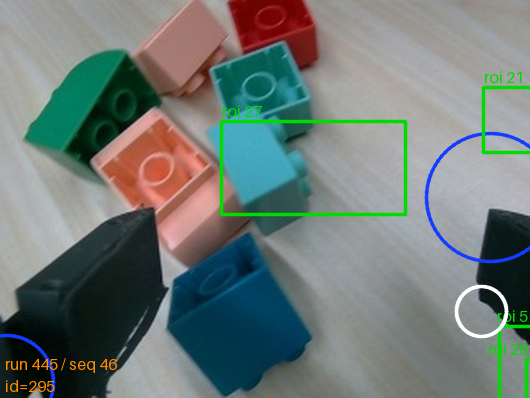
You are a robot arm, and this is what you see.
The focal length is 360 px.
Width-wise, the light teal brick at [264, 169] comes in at 2.3 centimetres.
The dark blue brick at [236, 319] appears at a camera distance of 10.3 centimetres.
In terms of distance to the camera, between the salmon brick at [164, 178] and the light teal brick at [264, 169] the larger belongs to the salmon brick.
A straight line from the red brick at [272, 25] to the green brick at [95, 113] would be 8.0 centimetres long.
